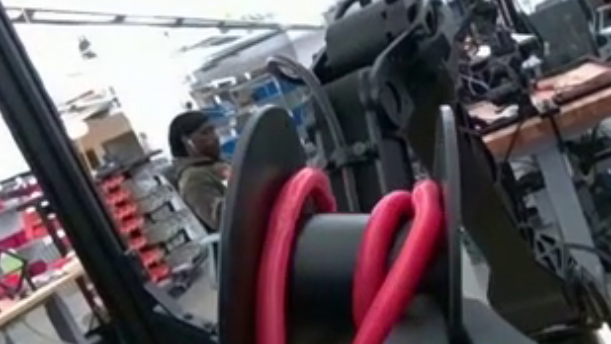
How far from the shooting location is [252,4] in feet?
17.820

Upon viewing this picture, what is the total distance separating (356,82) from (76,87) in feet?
17.796

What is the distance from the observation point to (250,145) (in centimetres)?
11.7

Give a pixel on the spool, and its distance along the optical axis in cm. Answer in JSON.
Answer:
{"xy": [333, 289], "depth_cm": 10.9}

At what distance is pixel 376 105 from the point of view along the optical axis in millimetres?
337

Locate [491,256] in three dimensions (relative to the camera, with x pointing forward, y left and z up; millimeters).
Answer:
(488, -147, -66)

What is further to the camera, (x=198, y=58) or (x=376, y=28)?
(x=198, y=58)

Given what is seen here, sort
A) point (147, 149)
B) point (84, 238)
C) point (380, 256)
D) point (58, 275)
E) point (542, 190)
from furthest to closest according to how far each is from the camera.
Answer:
point (147, 149) → point (58, 275) → point (542, 190) → point (84, 238) → point (380, 256)

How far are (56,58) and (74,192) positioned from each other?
5.167m

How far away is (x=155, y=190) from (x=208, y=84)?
974 mm

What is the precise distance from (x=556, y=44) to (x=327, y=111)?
3.121 m

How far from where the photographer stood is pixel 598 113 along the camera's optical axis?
6.337ft

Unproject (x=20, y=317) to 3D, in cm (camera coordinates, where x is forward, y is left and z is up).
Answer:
(322.3, 135.6, -70.5)

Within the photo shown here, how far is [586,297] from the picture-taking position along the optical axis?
1.666 feet

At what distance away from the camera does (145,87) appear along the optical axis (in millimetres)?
5497

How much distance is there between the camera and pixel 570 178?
2.079 metres

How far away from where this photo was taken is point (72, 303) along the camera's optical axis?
4.086 meters

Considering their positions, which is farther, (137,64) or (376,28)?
(137,64)
